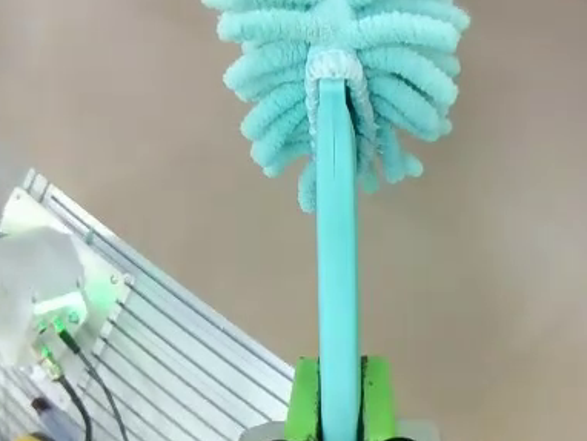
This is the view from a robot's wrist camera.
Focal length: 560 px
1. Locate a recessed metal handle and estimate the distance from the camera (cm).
I'd need a view that shows the recessed metal handle, and this one doesn't.
